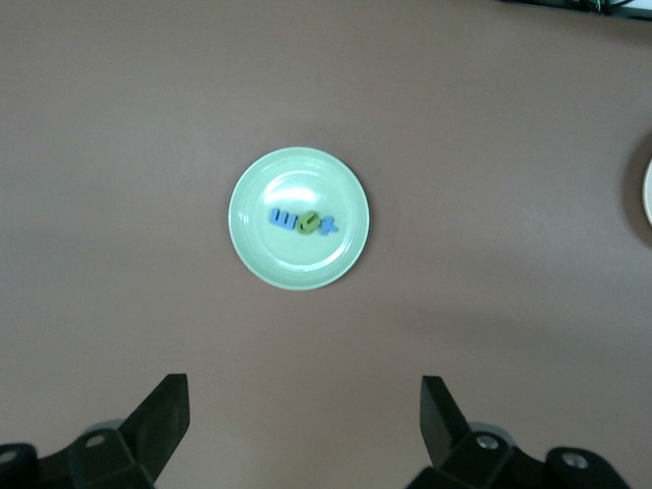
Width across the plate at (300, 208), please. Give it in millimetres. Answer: 199 mm
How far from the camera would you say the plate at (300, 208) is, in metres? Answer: 0.574 m
